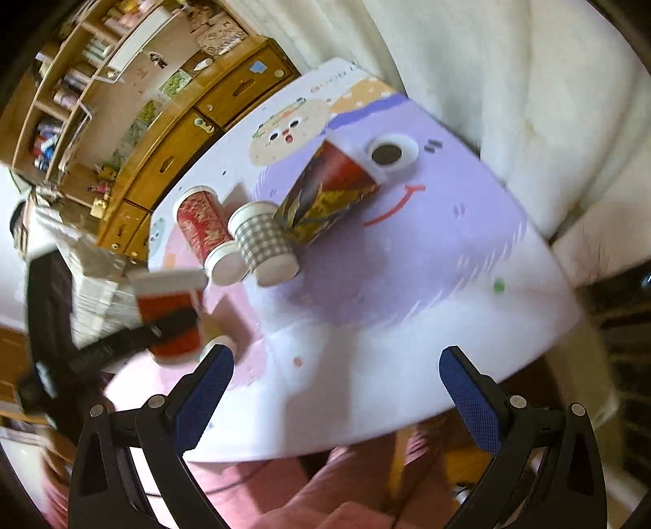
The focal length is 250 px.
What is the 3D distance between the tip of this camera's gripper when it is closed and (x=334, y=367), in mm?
224

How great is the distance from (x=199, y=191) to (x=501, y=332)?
22.96 inches

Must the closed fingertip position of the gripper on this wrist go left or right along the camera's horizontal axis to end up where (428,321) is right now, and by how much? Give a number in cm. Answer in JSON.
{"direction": "right", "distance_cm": 11.6}

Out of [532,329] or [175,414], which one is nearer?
[175,414]

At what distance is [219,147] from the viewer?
63.9 cm

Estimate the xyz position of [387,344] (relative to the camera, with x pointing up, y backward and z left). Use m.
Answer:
(-0.088, -0.313, -0.068)

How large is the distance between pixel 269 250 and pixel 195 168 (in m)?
0.59

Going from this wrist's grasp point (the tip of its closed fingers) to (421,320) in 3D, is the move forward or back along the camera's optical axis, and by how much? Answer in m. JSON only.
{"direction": "forward", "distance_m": 0.173}

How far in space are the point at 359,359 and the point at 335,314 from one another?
7.1 cm

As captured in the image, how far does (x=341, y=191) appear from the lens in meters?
0.31

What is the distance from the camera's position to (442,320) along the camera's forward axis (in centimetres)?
29.1

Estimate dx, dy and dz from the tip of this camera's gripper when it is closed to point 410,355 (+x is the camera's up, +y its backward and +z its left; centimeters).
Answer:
(-6.4, -16.8, -9.5)

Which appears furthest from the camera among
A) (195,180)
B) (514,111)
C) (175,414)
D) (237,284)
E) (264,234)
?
(195,180)

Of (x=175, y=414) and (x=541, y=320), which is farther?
(x=541, y=320)

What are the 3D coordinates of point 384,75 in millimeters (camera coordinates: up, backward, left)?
(483, -443, -118)

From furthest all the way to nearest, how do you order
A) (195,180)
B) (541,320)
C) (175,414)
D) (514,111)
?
(195,180)
(541,320)
(514,111)
(175,414)

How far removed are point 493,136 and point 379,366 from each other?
34.8cm

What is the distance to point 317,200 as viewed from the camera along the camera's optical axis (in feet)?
1.03

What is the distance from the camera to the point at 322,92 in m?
0.51

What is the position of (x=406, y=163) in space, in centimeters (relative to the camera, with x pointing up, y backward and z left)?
(18.4, -36.4, -11.6)

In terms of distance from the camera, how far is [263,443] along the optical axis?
344 millimetres

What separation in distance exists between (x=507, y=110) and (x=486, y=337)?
276 millimetres

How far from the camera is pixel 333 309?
1.172 feet

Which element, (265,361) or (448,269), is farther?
(265,361)

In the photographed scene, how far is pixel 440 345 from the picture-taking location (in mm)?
285

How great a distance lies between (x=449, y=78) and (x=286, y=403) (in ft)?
1.88

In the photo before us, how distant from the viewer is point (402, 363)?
29.9cm
